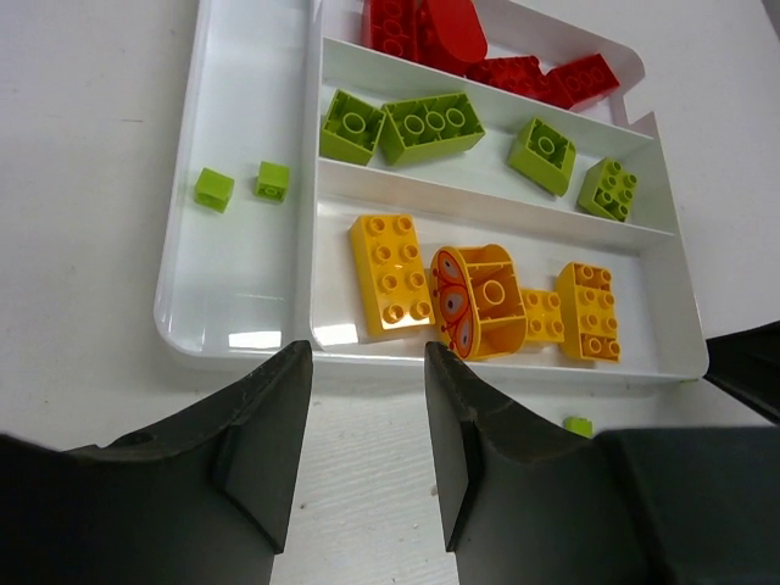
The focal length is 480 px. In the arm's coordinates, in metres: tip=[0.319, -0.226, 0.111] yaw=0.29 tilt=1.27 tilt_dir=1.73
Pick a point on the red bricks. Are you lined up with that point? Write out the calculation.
Red bricks: at (427, 29)
Where the gripper would land, going straight down: (307, 398)
Offset right in the picture: about 0.055 m
Offset up in the picture: about 0.228 m
Picture right, in the arm's axes = (cos(yaw), sin(yaw)) = (cos(0.29), sin(0.29)) = (0.958, 0.286)
Picture up, in the arm's axes = (-sin(yaw), cos(yaw)) = (-0.286, 0.958)
Move = offset right * picture right + offset up * picture up = 0.055 * (0.958, 0.286) + 0.228 * (-0.286, 0.958) = (-0.013, 0.234) m
Goal = tip + move = (0.319, -0.226) + (-0.013, 0.234) = (0.306, 0.008) m
Distance to move = sqrt((-0.013)^2 + 0.234^2) = 0.234 m
Lined up (within 0.02 m)? 0.234 >= 0.02, so no
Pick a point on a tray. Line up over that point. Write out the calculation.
Tray: at (233, 335)
Where the gripper would land, going straight down: (307, 398)
Offset right in the picture: about -0.039 m
Offset up in the picture: about 0.028 m
Picture right, in the arm's axes = (cos(yaw), sin(yaw)) = (cos(0.29), sin(0.29)) = (0.958, 0.286)
Picture up, in the arm's axes = (-sin(yaw), cos(yaw)) = (-0.286, 0.958)
Move = offset right * picture right + offset up * picture up = -0.039 * (0.958, 0.286) + 0.028 * (-0.286, 0.958) = (-0.045, 0.016) m
Goal = tip + move = (0.319, -0.226) + (-0.045, 0.016) = (0.274, -0.210) m
Distance to move = sqrt((-0.045)^2 + 0.016^2) = 0.048 m
Lined up before the move (within 0.02 m)? 0.048 >= 0.02, so no
